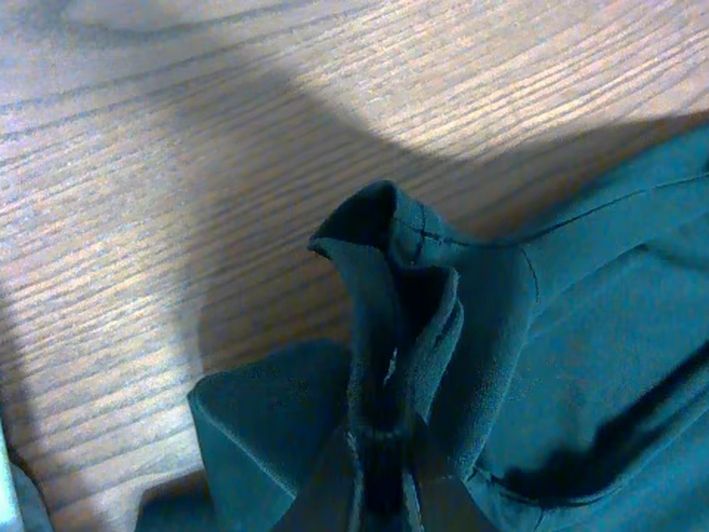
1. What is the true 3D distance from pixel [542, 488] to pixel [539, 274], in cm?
Approximately 13.4 centimetres
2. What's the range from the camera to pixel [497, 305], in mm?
Approximately 247 millimetres
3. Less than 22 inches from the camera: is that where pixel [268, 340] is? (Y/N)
Y
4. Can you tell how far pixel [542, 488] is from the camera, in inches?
Approximately 11.4 inches
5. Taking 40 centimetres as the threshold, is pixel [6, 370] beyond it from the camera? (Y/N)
N
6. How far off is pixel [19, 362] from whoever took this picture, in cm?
Approximately 25.8 centimetres
